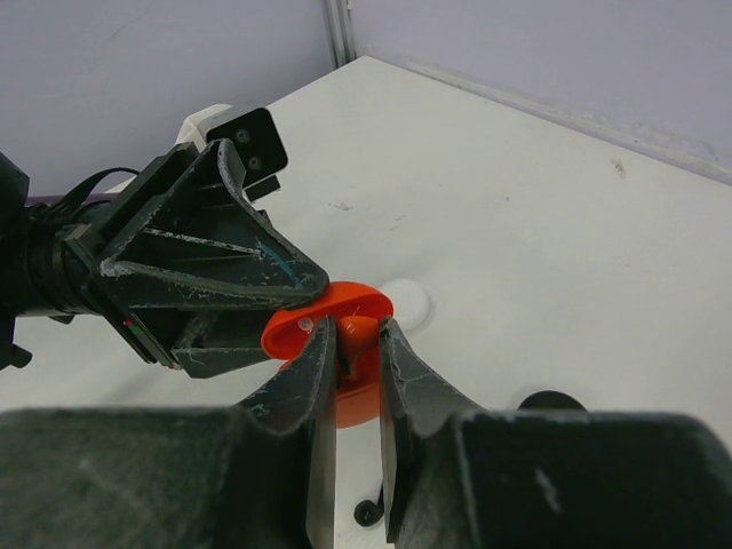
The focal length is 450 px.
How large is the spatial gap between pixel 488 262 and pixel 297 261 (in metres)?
0.282

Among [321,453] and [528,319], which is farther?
[528,319]

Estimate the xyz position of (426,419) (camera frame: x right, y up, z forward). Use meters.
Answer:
(0.009, -0.022, 0.069)

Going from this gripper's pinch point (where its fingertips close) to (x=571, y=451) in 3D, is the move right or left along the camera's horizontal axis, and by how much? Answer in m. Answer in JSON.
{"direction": "right", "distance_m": 0.017}

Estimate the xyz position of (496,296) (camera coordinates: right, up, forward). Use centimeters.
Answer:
(11.2, -1.8, 38.0)

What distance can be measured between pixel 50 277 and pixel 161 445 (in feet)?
0.714

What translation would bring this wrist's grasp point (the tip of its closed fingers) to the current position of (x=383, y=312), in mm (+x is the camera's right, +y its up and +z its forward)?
(8, 4, 4)

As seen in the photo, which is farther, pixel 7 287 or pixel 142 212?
pixel 7 287

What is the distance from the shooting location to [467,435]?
0.134ft

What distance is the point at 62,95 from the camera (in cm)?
53.1

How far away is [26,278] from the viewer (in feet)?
0.686

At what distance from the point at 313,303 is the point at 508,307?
10.22 inches

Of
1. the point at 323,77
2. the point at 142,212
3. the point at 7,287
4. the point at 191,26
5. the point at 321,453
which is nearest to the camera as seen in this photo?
the point at 321,453

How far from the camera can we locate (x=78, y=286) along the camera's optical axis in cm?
20.3

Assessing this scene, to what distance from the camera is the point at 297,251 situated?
16.4 centimetres

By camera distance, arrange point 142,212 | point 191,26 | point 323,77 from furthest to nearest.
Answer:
point 323,77, point 191,26, point 142,212

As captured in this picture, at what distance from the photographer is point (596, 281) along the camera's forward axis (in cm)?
37.6

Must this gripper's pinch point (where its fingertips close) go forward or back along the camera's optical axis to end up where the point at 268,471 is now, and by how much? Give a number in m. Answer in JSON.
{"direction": "back", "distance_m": 0.101}

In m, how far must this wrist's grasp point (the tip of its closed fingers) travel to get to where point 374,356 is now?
0.011

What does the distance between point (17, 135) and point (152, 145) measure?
154 mm

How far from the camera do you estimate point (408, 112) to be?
59.3 cm

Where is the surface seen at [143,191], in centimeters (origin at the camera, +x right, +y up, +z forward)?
(-9.8, 3.7, 19.6)

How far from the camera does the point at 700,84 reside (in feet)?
1.317

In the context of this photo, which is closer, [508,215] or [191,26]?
[508,215]

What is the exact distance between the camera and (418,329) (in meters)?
0.369

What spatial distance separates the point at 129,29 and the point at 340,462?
559 mm

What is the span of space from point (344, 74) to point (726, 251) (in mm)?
547
